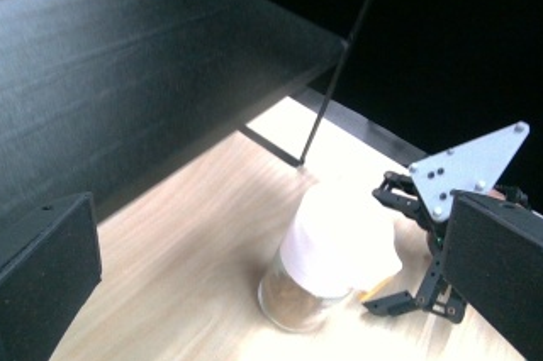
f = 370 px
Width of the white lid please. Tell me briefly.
The white lid: about 6.8 cm.
